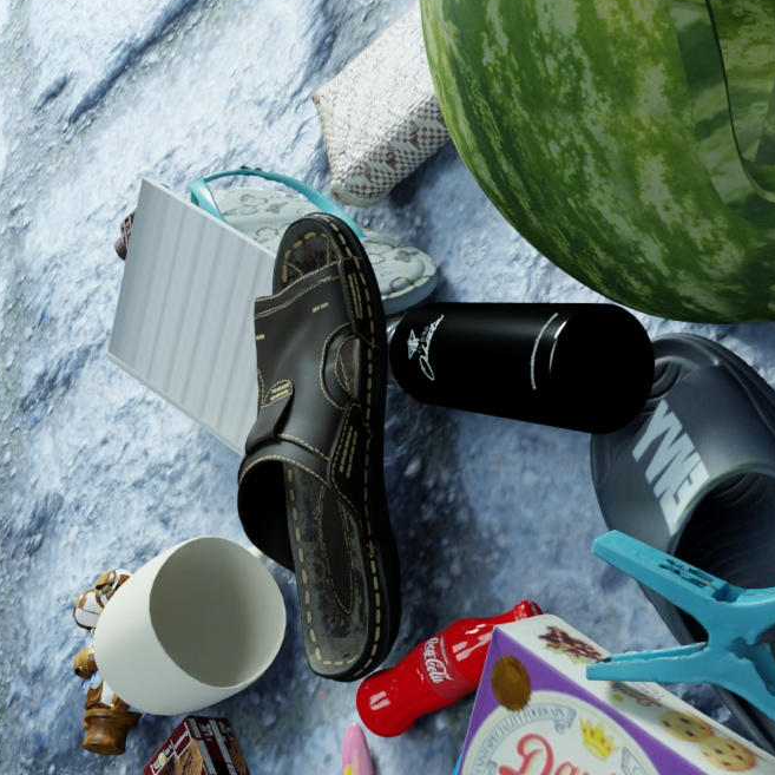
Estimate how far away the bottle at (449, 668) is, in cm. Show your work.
Opposite edges: (361, 720), (541, 608)
Physical size ≈ 11.3 cm
Apparent size = √((541 - 361)² + (720 - 608)²) = 212 px
Focal length ≈ 1080 px
Depth = focal length × physical size / apparent size = 1080 × 11.3 / 212 = 57.6 cm
